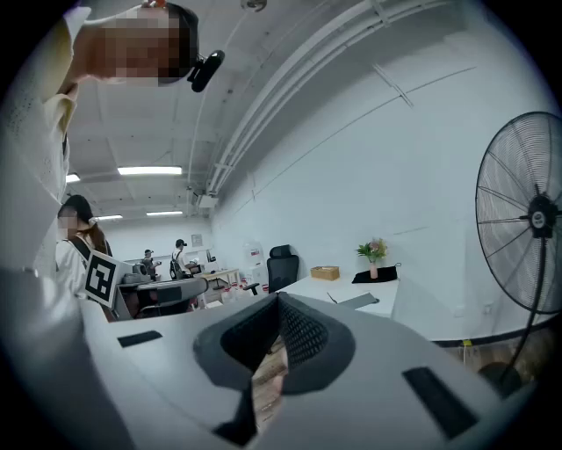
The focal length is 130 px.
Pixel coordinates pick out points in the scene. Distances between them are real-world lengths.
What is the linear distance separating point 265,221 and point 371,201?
158.3 centimetres

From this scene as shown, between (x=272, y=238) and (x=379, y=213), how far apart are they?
1506 millimetres

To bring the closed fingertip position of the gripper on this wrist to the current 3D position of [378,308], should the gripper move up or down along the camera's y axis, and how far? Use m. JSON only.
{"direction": "down", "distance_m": 0.340}

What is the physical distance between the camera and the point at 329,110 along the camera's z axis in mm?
1128

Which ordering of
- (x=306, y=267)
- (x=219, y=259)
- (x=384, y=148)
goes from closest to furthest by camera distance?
(x=384, y=148), (x=306, y=267), (x=219, y=259)

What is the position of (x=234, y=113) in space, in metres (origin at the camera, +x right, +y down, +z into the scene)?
(-0.837, -2.051, 1.885)

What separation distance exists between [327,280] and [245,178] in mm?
2471

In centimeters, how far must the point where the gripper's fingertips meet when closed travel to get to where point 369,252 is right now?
107.1

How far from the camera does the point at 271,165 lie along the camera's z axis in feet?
6.456

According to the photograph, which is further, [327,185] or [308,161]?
[308,161]

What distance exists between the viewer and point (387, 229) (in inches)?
34.65

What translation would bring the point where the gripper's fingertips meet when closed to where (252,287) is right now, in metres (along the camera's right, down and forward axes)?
(-0.332, 0.675, 1.399)

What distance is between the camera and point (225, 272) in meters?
2.926

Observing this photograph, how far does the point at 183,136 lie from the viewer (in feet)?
6.473

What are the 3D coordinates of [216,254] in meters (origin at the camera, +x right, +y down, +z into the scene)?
(-2.666, 1.117, 5.159)

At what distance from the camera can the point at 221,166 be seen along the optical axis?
2.125m

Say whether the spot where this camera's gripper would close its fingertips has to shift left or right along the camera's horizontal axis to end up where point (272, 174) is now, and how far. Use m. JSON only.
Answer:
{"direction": "left", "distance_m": 0.114}

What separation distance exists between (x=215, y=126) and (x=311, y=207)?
2423 millimetres

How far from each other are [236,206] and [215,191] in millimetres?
778

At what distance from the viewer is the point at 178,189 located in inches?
139.81

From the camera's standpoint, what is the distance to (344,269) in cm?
118.5

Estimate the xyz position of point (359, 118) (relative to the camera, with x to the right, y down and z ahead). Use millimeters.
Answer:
(733, -1015, 914)

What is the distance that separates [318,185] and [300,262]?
3.126 feet

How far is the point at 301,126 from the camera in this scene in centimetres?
145.4

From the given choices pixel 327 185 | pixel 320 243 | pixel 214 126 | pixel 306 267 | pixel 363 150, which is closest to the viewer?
pixel 363 150

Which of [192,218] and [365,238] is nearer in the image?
[365,238]

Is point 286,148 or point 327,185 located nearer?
point 327,185
